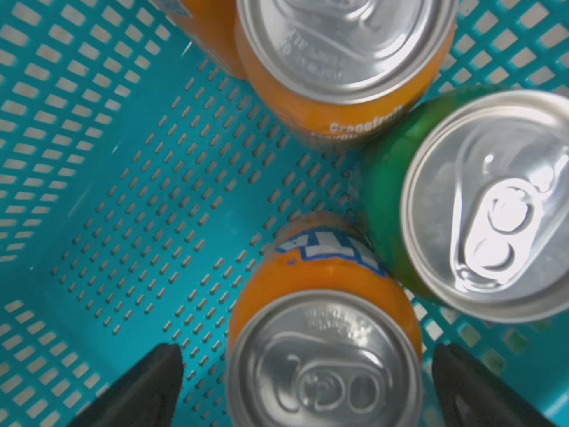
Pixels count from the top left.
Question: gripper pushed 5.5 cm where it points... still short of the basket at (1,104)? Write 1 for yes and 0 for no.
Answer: 1

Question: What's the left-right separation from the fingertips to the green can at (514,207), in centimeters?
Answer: right: 5.2 cm

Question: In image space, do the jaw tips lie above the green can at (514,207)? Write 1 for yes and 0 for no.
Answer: 0

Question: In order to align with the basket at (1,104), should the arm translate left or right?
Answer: left

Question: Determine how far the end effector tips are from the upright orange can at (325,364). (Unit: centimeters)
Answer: around 2.5 cm

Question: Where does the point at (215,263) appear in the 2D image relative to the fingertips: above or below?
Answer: above

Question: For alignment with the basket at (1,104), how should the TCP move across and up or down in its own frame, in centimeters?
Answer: left: 14.1 cm, then up: 6.5 cm

